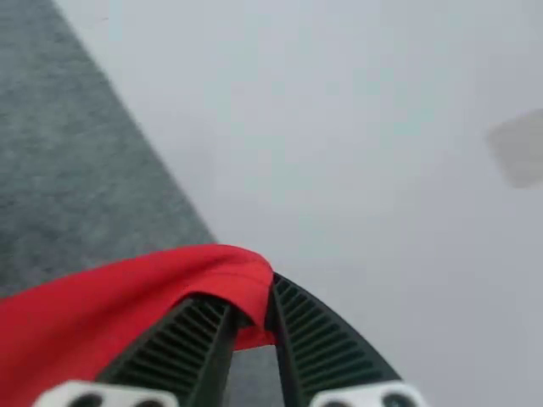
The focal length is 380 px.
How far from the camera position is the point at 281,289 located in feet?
0.39

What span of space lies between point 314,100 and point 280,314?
0.34 meters

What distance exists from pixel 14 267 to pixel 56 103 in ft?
0.66

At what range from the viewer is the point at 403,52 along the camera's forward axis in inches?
14.50

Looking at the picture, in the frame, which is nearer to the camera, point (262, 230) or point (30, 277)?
point (30, 277)

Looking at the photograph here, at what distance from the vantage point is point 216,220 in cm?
51.4

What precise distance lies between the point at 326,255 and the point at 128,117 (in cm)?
29.5

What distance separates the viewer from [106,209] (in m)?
0.44

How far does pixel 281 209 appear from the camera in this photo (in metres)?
0.46

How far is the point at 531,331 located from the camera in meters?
0.38

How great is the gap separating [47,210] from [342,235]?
0.31 meters

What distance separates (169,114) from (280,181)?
0.16m

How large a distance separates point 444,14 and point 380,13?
5.6 cm

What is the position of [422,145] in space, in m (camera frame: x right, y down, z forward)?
(0.152, -0.054, 0.381)

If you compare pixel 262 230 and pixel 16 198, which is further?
pixel 262 230

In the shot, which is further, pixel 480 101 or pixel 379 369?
pixel 480 101

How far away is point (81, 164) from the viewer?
0.45m

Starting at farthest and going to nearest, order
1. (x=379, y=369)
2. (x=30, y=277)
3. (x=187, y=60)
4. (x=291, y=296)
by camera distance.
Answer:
1. (x=187, y=60)
2. (x=30, y=277)
3. (x=291, y=296)
4. (x=379, y=369)

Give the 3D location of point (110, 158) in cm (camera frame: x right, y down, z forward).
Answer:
(-19.4, -5.2, 47.4)

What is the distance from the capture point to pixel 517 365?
1.306 feet

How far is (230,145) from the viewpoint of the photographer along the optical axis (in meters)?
0.46

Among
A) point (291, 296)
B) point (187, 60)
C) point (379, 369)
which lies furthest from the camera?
point (187, 60)

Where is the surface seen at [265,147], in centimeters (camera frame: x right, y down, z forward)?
(-0.4, -6.2, 44.4)
